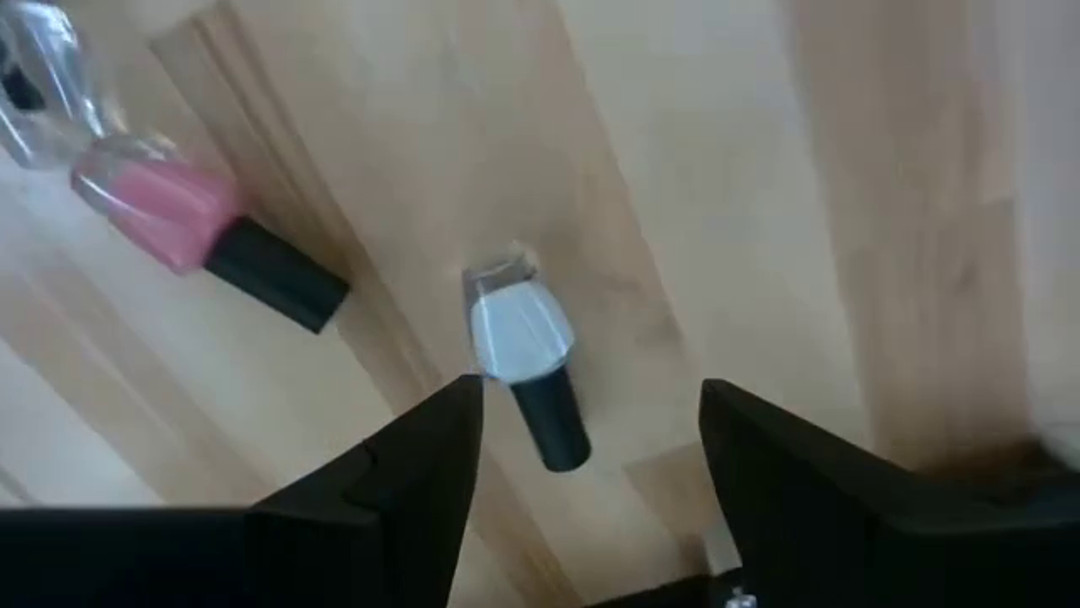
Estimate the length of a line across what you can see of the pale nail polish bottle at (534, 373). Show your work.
True size ≈ 6.0 cm
Edges: (498, 264), (567, 472)
Size in pixels = √((567 - 498)² + (472 - 264)²) = 219 px
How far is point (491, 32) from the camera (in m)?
0.119
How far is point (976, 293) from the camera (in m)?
0.146
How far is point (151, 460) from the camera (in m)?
0.170
